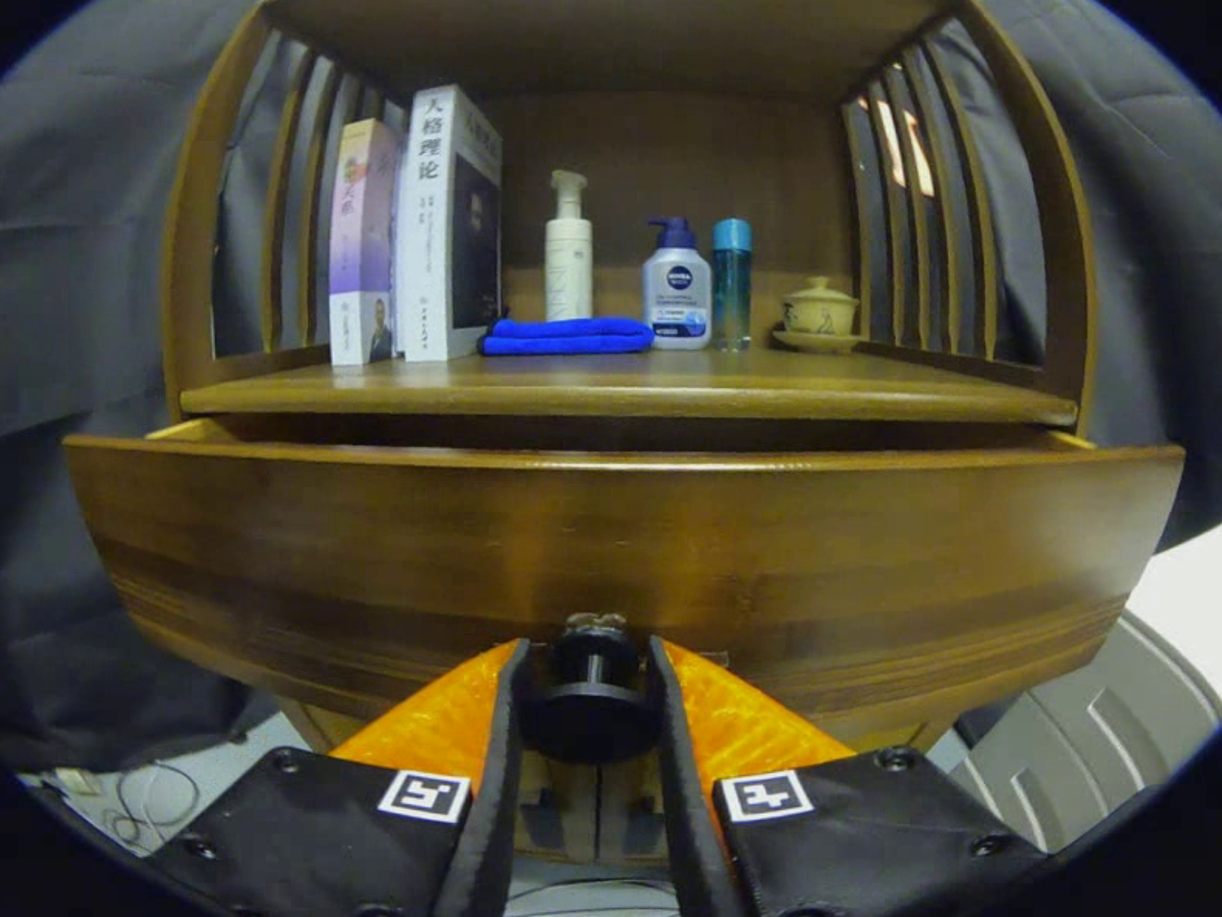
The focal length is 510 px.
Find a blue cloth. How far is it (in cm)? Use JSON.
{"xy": [597, 334], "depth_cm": 39.1}
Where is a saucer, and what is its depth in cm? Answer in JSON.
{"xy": [817, 342], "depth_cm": 43.4}
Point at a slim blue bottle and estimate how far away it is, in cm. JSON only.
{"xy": [729, 234], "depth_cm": 41.6}
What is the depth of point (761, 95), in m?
0.447
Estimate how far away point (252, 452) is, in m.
0.138
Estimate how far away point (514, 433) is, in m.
0.227
